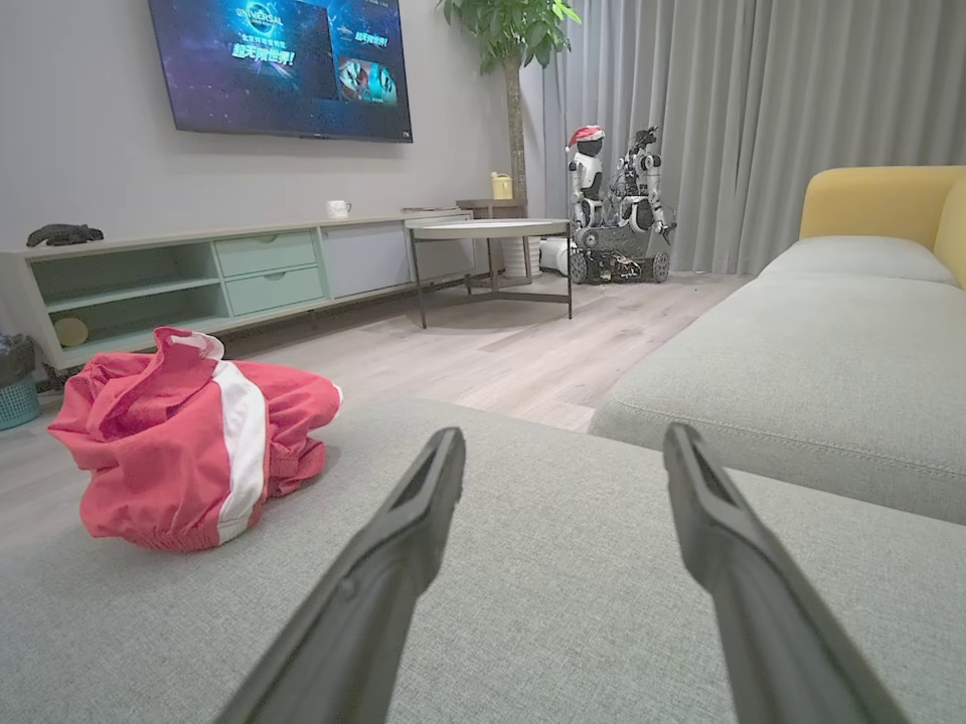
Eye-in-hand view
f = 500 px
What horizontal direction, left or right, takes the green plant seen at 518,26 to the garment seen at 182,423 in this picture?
Left.
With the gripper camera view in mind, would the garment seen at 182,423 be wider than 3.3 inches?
Yes.
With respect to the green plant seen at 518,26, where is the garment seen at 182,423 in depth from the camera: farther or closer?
Closer.
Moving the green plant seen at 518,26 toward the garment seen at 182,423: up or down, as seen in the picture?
Down.
